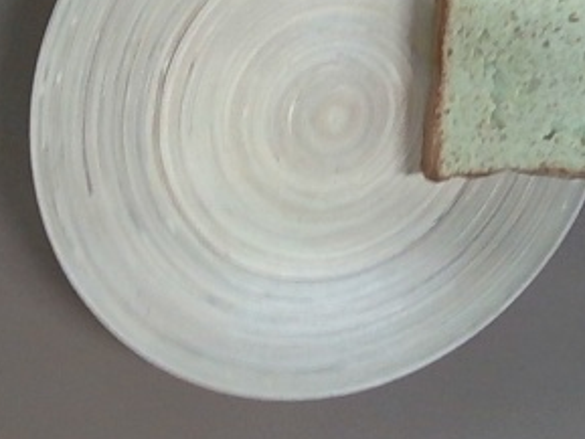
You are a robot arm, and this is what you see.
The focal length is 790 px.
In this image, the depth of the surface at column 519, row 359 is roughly 53.1 centimetres.
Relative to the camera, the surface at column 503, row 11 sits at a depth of 37.8 centimetres.
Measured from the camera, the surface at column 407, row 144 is 42.6 centimetres away.
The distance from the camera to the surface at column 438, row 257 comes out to 44.8 centimetres.
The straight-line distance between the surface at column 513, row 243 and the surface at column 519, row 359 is 11.6 centimetres.
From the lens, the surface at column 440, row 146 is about 41.0 centimetres away.
